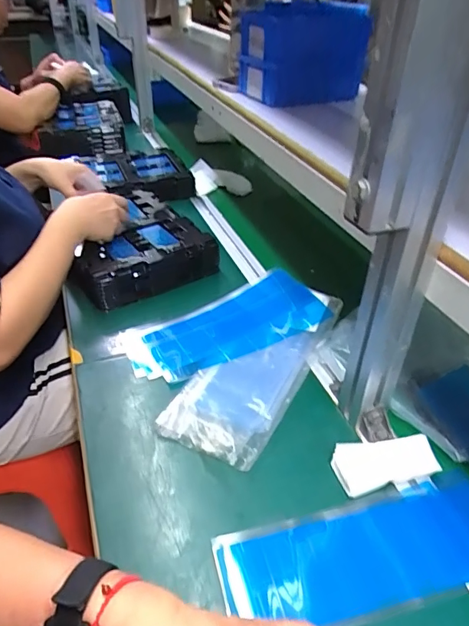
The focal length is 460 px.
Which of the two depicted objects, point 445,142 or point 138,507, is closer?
point 445,142

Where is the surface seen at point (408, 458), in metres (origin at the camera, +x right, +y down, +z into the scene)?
(0.178, 0.149, 0.472)

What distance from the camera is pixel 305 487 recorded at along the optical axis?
1.531 ft

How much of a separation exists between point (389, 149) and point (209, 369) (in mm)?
344

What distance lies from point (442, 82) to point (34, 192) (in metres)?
0.730

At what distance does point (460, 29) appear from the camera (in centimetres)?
30.4

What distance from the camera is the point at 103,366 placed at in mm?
604

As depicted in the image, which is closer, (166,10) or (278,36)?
(278,36)

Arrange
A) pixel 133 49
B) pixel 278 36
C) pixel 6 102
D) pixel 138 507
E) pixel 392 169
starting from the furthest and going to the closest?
pixel 133 49
pixel 6 102
pixel 278 36
pixel 138 507
pixel 392 169

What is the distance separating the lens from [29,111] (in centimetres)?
119.0

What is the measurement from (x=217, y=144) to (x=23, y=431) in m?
0.907

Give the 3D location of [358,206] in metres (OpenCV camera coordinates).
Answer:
(0.098, -0.085, 0.373)

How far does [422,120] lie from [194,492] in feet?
1.260

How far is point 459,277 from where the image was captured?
39.8cm

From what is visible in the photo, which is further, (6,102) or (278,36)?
(6,102)

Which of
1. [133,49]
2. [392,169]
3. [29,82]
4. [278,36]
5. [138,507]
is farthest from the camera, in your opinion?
[29,82]

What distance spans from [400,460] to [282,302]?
0.289m

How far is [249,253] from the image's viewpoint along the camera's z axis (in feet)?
3.479

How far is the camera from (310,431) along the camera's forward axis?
1.725 ft

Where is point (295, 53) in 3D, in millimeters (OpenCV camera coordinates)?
(97, -412, 752)

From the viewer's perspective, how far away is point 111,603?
0.982ft

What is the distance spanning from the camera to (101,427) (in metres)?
0.518

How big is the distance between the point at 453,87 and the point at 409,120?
0.036 meters
